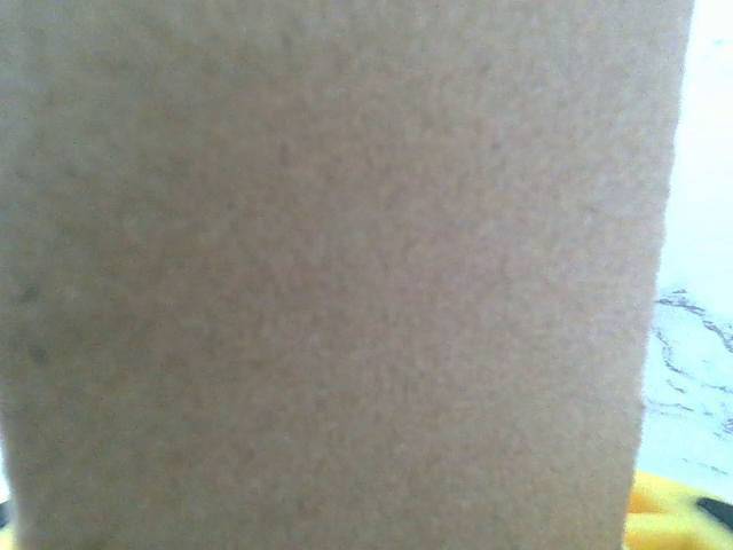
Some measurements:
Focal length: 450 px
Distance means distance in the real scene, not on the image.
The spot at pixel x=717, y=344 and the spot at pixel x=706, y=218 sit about 30 mm from each other.
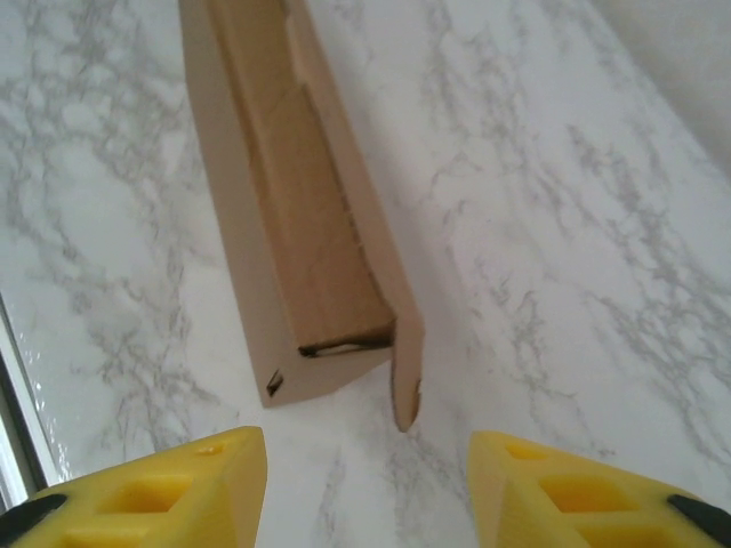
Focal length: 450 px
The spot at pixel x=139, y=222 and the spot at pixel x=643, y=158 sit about 517 mm from each other.
